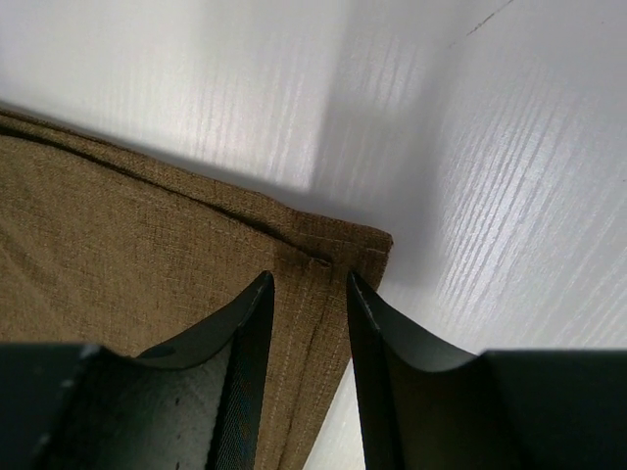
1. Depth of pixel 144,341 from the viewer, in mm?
Roughly 204mm.
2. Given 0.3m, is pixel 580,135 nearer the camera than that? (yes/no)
Yes
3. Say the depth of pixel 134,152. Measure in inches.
It's 6.4in away.
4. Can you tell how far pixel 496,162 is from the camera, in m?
That's 0.126m.
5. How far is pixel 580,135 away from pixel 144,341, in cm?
approx 21.2cm
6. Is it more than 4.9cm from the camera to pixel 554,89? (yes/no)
Yes
